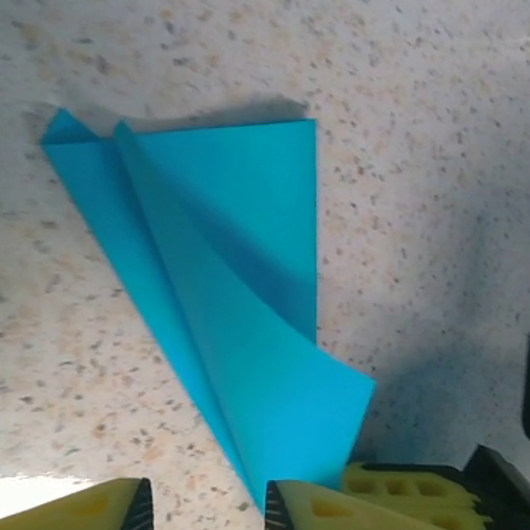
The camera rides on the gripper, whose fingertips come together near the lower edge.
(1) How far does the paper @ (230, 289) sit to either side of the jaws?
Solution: Right: 0.2 in
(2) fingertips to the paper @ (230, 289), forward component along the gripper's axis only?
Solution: 2.6 in
